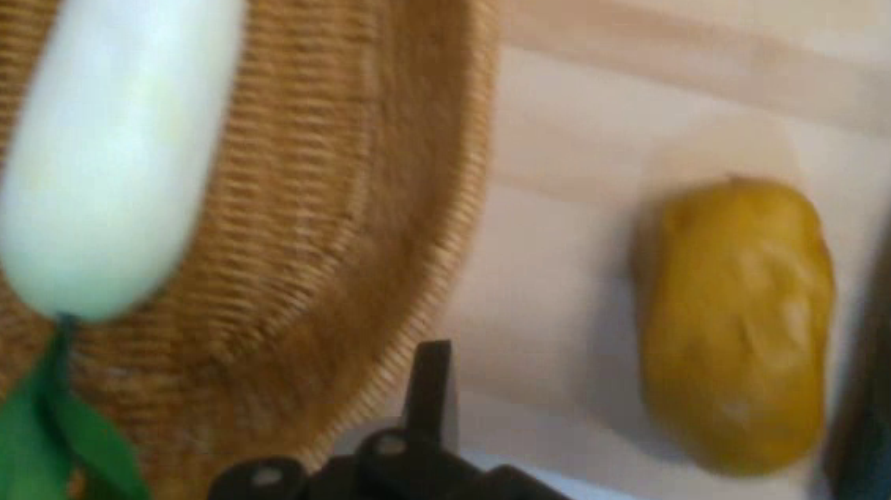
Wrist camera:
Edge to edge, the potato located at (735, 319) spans 5.5 cm.
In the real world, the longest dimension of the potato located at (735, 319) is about 8.8 cm.
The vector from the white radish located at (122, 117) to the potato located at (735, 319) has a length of 18.4 cm.
